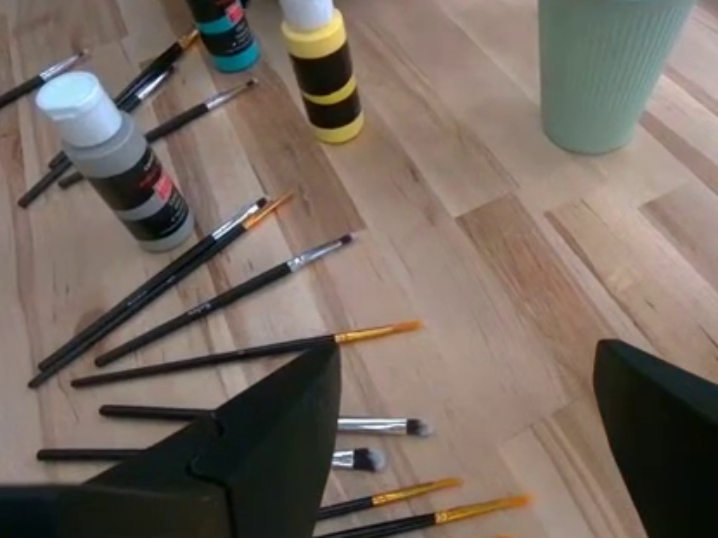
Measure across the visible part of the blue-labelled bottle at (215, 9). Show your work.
Physical size ≈ 3.2 cm
Endpoints: (194, 17), (240, 0)
Size in the image = √((240 − 194)² + (17 − 0)²) = 49 px
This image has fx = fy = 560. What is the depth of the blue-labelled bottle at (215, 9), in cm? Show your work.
Distance = focal length × physical size / size in the image = 560 × 3.2 / 49 = 36.6 cm
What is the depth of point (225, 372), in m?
0.272
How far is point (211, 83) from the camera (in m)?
0.398
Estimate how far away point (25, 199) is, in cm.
34.3
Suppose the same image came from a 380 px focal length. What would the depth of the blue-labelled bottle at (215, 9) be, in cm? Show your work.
Distance = focal length × physical size / size in the image = 380 × 3.2 / 49 = 24.8 cm
